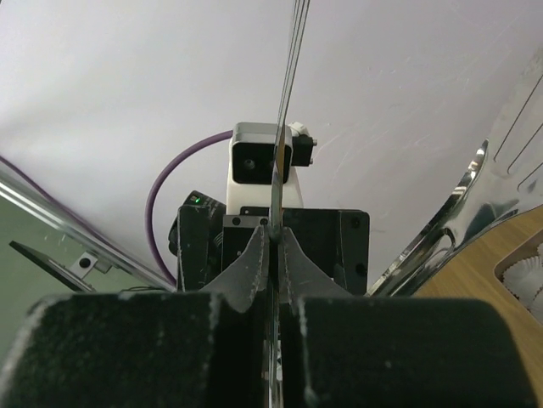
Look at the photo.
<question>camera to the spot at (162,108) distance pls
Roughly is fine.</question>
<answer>Roughly 52cm.</answer>
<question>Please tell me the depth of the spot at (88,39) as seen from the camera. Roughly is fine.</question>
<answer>It's roughly 47cm from the lens.</answer>
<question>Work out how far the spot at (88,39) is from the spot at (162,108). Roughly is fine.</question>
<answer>approx 13cm</answer>
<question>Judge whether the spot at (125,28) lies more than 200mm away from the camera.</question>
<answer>Yep</answer>
